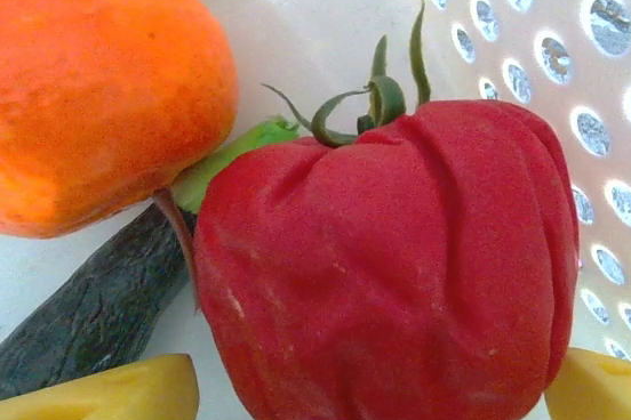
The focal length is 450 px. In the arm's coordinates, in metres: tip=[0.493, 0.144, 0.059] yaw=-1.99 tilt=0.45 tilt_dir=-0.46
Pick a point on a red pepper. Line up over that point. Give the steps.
Red pepper: pixel (389, 284)
Where the gripper would land: (372, 373)
Gap right in the image ≈ 0.003 m
Gap up in the image ≈ 0.023 m
Image right, in the arm's axes = (cos(yaw), sin(yaw)) = (cos(-1.99), sin(-1.99)) = (-0.407, -0.913)
Image up, in the arm's axes = (-sin(yaw), cos(yaw)) = (0.913, -0.407)
Move = gap right · image right + gap up · image up = 0.003 · (-0.407, -0.913) + 0.023 · (0.913, -0.407) = (0.020, -0.012) m
New position = tip + move = (0.493, 0.144) + (0.020, -0.012) = (0.513, 0.132) m
Distance to move = √(0.020² + (-0.012)²) = 0.023 m
Lined up to begin with (within 0.02 m)? 0.023 ≥ 0.02, so no
